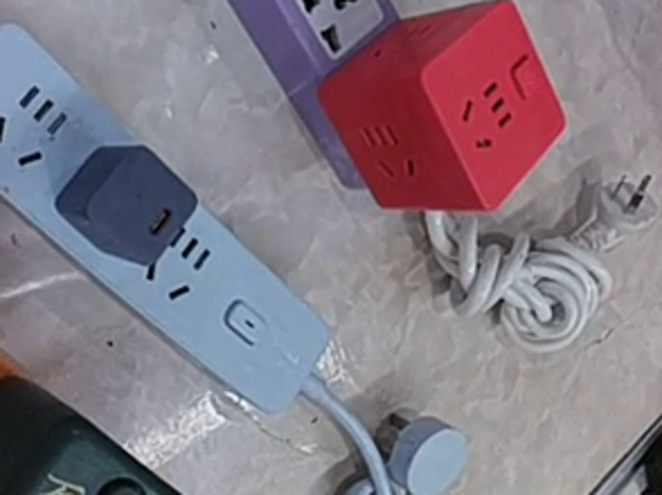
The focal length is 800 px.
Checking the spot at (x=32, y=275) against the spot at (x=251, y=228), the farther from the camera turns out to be the spot at (x=251, y=228).
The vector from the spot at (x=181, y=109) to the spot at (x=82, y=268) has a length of 7.5 centimeters.
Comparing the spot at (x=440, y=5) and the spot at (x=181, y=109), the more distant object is the spot at (x=440, y=5).
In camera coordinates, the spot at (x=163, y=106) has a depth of 29.5 centimeters.
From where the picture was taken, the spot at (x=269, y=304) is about 29.8 centimeters away.
